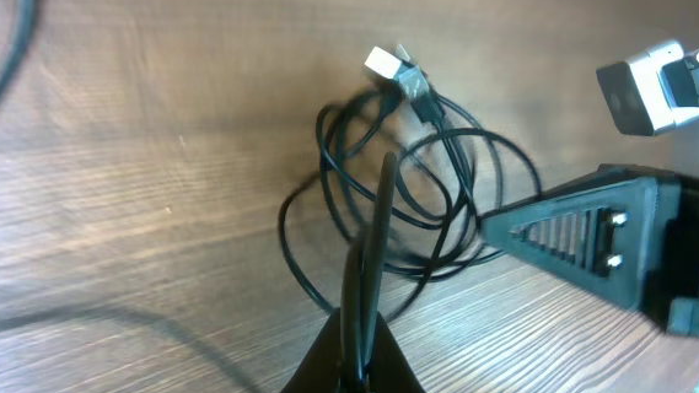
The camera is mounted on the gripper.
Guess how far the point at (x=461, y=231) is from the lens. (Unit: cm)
Around 29.2 centimeters.

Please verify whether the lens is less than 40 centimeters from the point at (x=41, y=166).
yes

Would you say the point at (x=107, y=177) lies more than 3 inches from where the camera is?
yes

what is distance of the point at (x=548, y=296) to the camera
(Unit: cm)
36.1 centimeters.

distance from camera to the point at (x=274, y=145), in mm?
The camera is 210 millimeters from the point at (x=274, y=145).

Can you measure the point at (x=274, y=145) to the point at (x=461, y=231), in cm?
Best guess: 15.6 centimeters.

